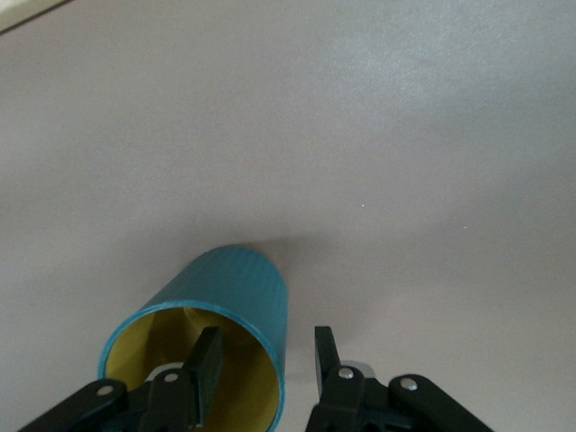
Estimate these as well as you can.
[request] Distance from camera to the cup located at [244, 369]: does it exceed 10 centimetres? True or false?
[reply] True.
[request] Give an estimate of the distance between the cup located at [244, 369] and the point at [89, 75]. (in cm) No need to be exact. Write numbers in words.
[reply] Twenty centimetres.
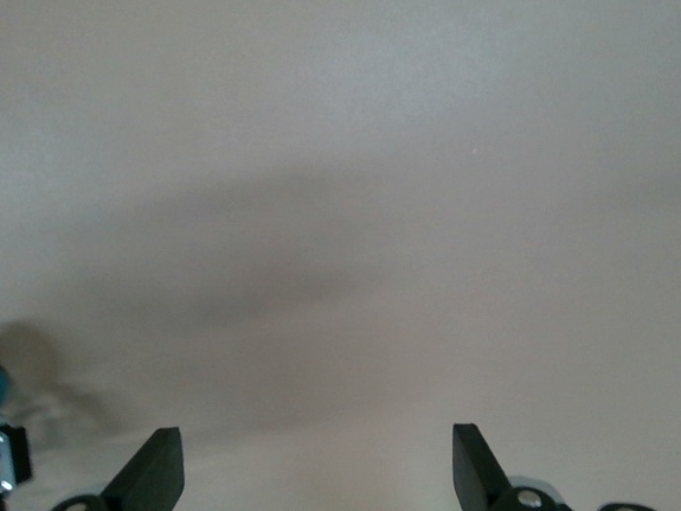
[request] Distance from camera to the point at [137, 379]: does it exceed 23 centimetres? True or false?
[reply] True.
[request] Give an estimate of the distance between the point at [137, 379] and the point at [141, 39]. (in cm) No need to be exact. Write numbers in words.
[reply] Thirty-seven centimetres.
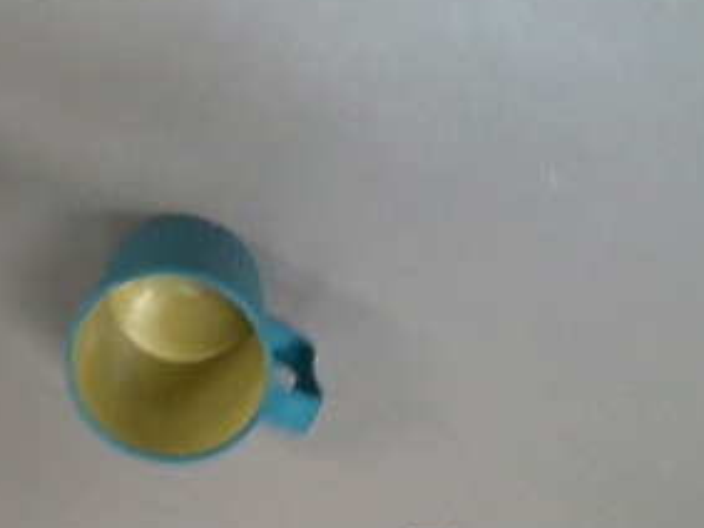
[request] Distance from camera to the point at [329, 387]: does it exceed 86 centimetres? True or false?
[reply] False.
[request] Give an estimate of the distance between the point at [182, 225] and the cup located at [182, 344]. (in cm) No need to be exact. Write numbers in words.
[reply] Six centimetres.
